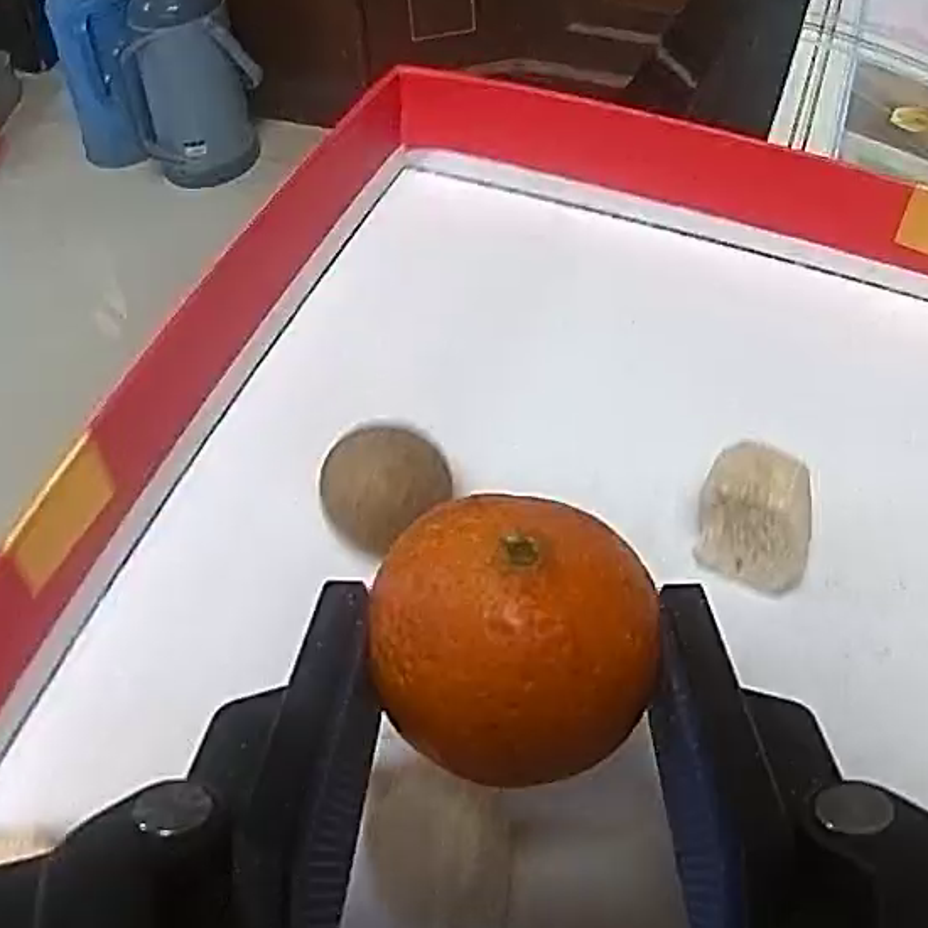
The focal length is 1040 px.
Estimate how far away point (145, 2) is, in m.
1.395
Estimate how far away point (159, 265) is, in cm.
146.2
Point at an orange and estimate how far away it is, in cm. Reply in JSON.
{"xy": [513, 640], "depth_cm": 10.0}
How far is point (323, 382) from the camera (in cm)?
20.8
